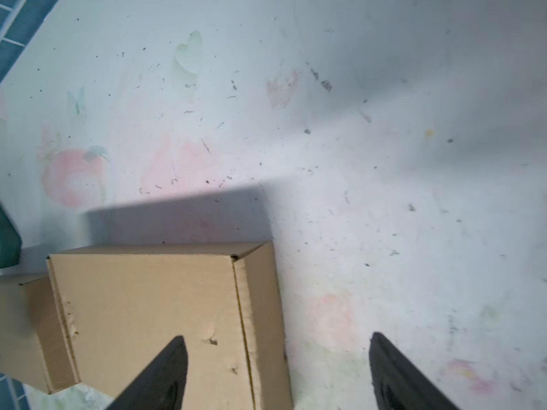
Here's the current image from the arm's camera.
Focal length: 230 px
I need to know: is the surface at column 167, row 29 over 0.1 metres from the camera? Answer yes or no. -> Yes.
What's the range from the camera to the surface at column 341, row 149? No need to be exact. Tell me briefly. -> Close to 0.17 metres.
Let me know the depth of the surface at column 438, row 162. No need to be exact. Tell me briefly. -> It's roughly 0.15 metres from the lens.
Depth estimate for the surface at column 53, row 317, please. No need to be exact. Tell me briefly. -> 0.34 metres or so.
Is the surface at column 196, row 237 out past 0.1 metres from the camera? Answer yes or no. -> Yes.
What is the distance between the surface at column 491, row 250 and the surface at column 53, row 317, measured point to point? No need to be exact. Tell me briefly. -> I'd say 0.53 metres.
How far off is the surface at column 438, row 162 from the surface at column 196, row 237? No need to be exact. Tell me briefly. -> Around 0.22 metres, point to point.
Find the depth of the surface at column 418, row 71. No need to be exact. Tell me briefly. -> It's 0.15 metres away.
